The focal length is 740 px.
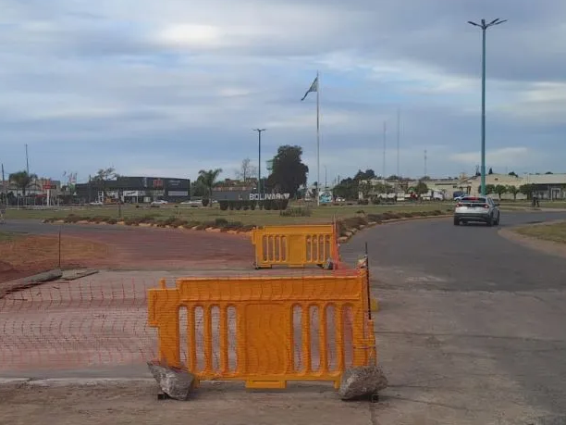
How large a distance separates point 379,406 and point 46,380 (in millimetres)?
3250

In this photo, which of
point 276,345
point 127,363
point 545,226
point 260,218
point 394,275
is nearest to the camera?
point 276,345

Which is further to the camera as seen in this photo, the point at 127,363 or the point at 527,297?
the point at 527,297

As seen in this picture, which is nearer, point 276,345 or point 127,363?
point 276,345

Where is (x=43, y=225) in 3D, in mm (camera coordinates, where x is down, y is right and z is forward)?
(811, -15089, 45654)

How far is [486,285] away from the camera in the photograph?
14898mm

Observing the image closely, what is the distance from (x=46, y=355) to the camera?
8.30 metres

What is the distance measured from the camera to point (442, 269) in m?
17.8

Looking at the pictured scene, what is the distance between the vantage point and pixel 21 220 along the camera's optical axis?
5371 centimetres

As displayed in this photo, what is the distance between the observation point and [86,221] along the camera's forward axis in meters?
50.8

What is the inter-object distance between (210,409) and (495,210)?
1479 inches

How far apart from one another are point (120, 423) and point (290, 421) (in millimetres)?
1346

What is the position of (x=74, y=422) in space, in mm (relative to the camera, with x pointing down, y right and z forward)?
(1669, -1656, 5752)

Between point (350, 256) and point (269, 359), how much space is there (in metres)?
15.6

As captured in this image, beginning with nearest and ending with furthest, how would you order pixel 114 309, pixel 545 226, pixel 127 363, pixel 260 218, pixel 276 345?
pixel 276 345 < pixel 127 363 < pixel 114 309 < pixel 545 226 < pixel 260 218

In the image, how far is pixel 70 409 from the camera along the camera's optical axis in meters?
6.11

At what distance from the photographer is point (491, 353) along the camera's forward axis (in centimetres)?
852

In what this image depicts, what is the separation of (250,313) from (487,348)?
340cm

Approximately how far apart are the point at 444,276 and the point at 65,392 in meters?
11.2

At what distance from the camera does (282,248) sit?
20.2 meters

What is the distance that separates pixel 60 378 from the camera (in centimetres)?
721

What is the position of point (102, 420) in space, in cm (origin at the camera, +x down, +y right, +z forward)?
(167, -145, 582)

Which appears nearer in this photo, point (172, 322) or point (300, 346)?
point (172, 322)
